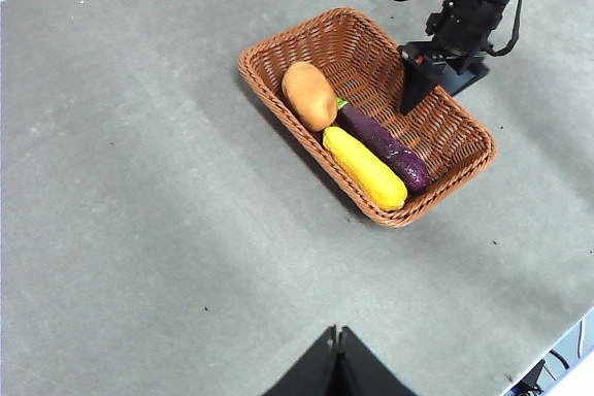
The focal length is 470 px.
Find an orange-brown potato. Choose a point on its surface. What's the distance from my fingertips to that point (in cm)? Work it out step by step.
Where the fingertips would meet: at (337, 342), depth ~ 13.3 cm
Orange-brown potato: at (308, 96), depth ~ 56.6 cm
Ahead = object depth - fingertip depth = 56.6 - 13.3 = 43.3 cm
Right of the fingertips ~ -3.5 cm
Down from the fingertips ~ -21.0 cm
Total distance = sqrt(ahead**2 + right**2 + down**2) = sqrt(43.3**2 + (-3.5)**2 + (-21.0)**2) = 48.3 cm
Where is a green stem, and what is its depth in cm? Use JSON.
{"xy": [341, 103], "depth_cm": 59.3}
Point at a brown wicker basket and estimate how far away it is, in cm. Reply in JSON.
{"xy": [433, 191], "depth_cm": 51.9}
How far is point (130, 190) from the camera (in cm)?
54.1
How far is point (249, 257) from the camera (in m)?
0.524
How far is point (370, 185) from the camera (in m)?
0.531
